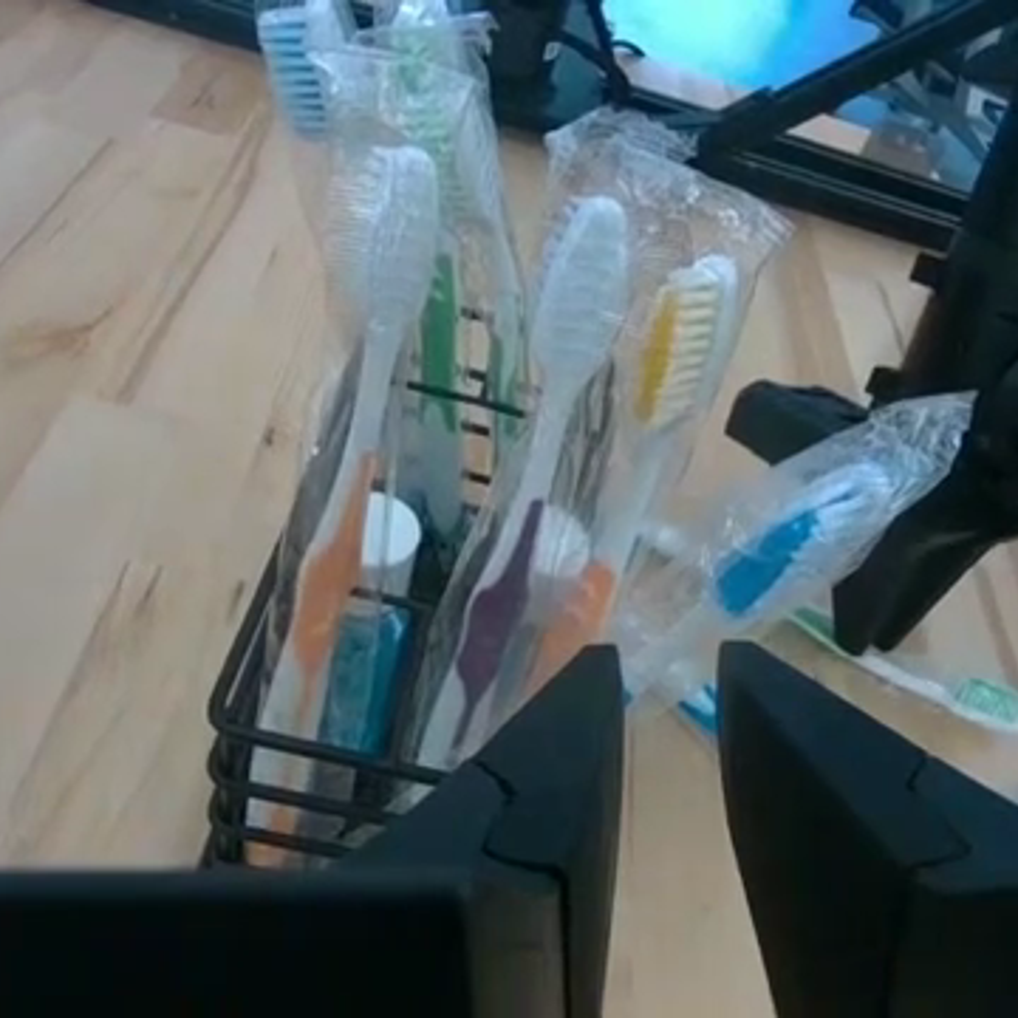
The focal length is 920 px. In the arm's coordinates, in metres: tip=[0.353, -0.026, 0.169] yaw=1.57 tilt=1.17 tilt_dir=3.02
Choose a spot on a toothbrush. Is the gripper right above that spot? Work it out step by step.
Toothbrush: pixel (578, 306)
Where the gripper would land: below the image
Offset right in the image ≈ -0.015 m
Offset up in the image ≈ 0.069 m
Image right, in the arm's axes = (cos(yaw), sin(yaw)) = (cos(1.57), sin(1.57)) = (0.001, 1.000)
Image up, in the arm's axes = (-sin(yaw), cos(yaw)) = (-1.000, 0.001)
Move = offset right * image right + offset up * image up = -0.015 * (0.001, 1.000) + 0.069 * (-1.000, 0.001) = (-0.069, -0.015) m
New position = tip + move = (0.353, -0.026) + (-0.069, -0.015) = (0.284, -0.041) m
Length of the move = sqrt((-0.069)^2 + (-0.015)^2) = 0.071 m
Lined up (within 0.02 m)? 0.071 >= 0.02, so no
